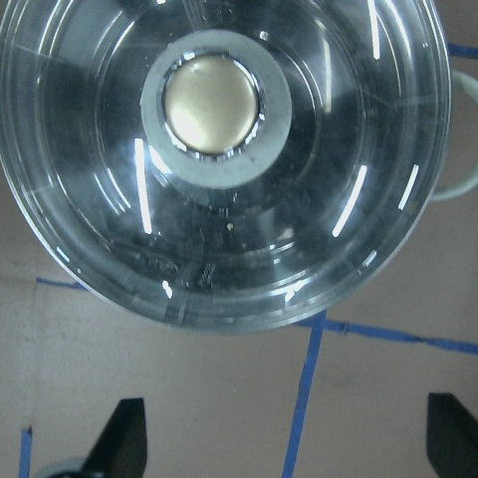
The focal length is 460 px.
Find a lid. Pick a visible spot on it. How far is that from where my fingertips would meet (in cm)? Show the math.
Where the fingertips would meet: pixel (284, 409), depth ≈ 16.0 cm
Lid: pixel (223, 161), depth ≈ 19.9 cm
Forward = object depth − fingertip depth = 19.9 − 16.0 = 3.9 cm
Right of the fingertips ≈ -2.4 cm
Down from the fingertips ≈ -9.2 cm
Distance = √(forward² + right² + down²) = √(3.9² + (-2.4)² + (-9.2)²) = 10.3 cm
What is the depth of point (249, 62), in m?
0.192
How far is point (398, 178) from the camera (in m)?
0.270
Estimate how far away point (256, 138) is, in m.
0.197
